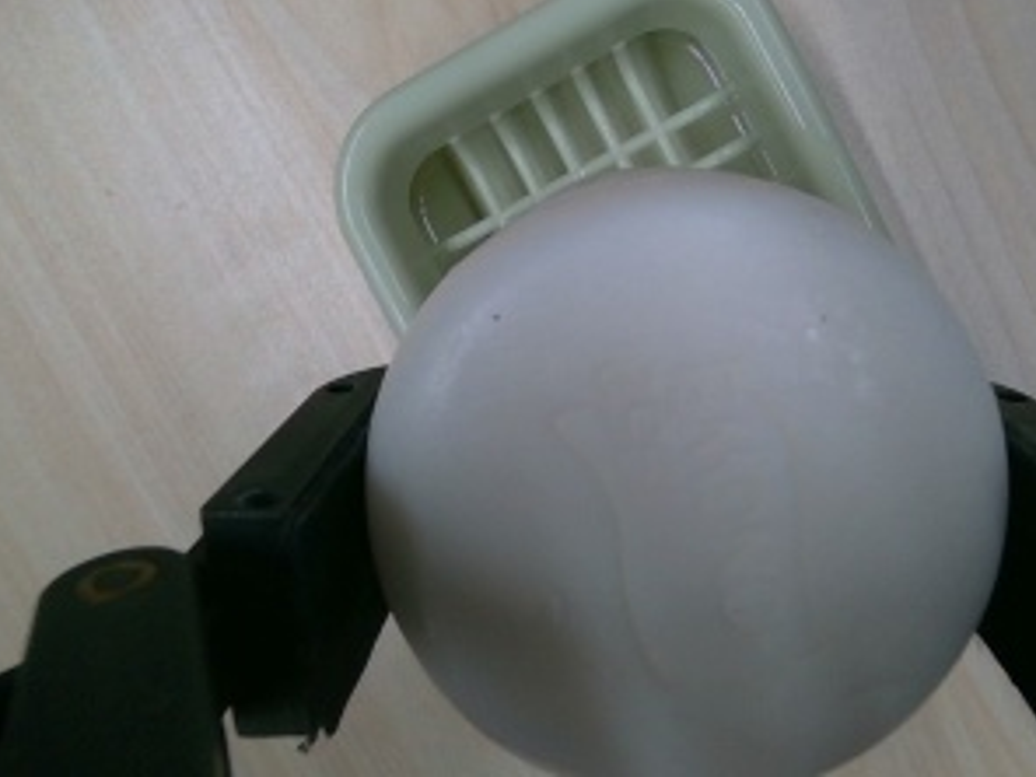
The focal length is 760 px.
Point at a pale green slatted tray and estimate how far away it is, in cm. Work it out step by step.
Position in the image: (642, 75)
Opposite edges: (339, 179), (808, 80)
Size in the image = √((808 - 339)² + (179 - 80)²) = 479 px
Actual size ≈ 8.3 cm
Depth = focal length · actual size / size in the image = 760 · 8.3 / 479 = 13.2 cm
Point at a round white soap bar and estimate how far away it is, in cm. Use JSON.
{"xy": [687, 460], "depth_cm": 6.7}
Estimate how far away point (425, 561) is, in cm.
7.3
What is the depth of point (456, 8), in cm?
16.0
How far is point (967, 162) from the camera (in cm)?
15.9
